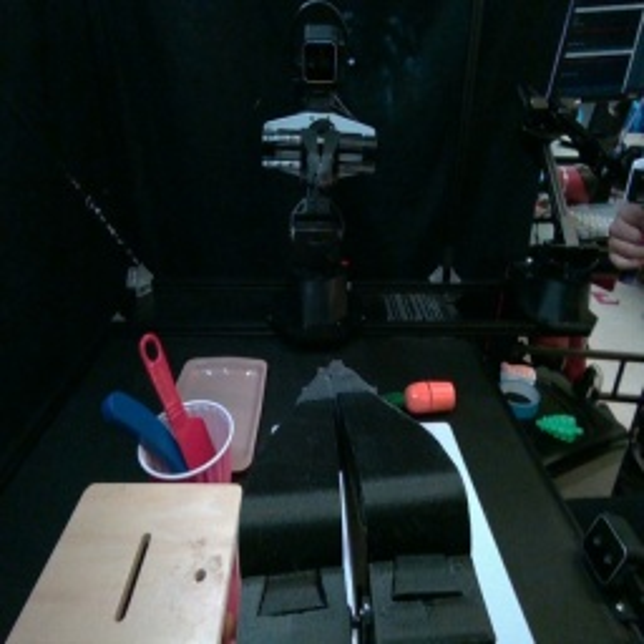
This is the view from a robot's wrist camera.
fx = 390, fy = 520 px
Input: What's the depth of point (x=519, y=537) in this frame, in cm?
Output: Roughly 42.9 centimetres.
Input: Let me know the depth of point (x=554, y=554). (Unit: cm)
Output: Roughly 41.3 centimetres.
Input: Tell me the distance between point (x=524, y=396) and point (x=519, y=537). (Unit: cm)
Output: Roughly 32.8 centimetres.
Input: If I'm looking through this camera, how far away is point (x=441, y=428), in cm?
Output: Roughly 54.8 centimetres.
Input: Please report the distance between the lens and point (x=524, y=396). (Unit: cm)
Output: Roughly 71.1 centimetres.
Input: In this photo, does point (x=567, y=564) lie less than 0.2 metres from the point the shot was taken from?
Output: Nope.
